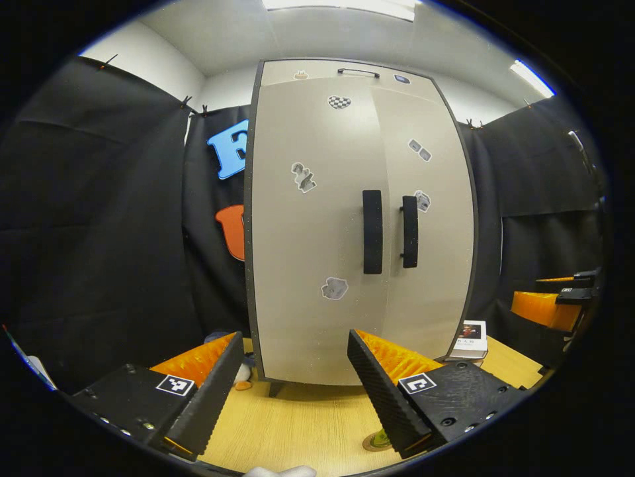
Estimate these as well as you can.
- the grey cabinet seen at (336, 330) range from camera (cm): 34.8
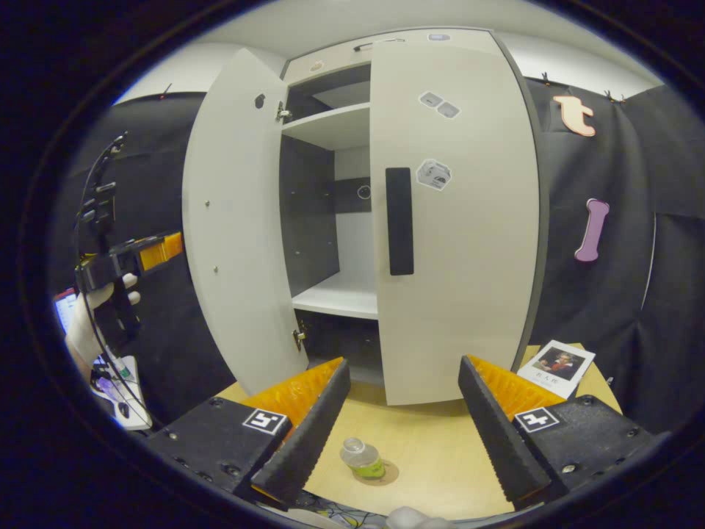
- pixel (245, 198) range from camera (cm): 38.0
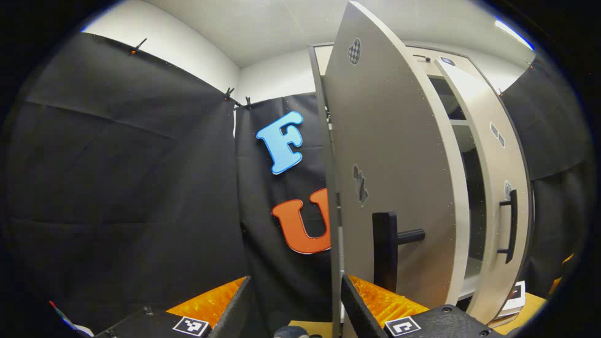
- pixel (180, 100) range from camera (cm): 69.0
